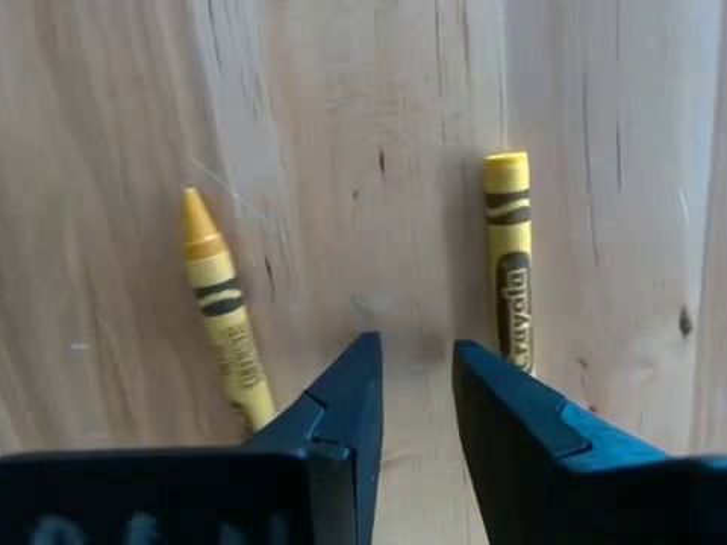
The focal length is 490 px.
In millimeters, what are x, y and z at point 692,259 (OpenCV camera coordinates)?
(74, -3, 107)

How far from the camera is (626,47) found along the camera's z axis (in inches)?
3.72

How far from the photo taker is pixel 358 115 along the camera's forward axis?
0.096m

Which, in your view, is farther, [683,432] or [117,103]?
[683,432]

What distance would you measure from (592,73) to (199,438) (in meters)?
0.115

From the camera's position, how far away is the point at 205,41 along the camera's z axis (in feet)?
0.301

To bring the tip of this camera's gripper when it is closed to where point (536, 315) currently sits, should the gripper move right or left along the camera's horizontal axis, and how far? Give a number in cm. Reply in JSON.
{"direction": "right", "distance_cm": 2.4}

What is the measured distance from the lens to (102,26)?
3.56 inches

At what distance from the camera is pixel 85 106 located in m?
0.094

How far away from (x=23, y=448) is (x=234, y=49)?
0.099 metres

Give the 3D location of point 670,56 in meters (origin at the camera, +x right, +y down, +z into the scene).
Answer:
(0.061, -0.043, 0.095)

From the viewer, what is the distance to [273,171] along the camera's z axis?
0.323 ft

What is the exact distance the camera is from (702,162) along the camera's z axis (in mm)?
101

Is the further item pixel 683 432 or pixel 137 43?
pixel 683 432

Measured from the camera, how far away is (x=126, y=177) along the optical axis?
0.321 ft

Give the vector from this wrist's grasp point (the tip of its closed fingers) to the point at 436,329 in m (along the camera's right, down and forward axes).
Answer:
(0.002, -0.006, 0.001)

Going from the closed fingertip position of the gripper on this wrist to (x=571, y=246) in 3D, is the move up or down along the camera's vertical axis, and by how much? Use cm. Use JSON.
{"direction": "up", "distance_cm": 2.4}

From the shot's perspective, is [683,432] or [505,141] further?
[683,432]

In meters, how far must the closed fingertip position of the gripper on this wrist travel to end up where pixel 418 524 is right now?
0.048

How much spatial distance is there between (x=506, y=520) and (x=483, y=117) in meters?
0.073

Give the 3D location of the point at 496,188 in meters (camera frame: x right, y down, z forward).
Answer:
(0.027, -0.017, 0.098)

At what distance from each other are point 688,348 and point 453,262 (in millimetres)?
62

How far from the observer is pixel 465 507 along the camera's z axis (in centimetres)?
12.3

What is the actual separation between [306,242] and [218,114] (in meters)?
0.030
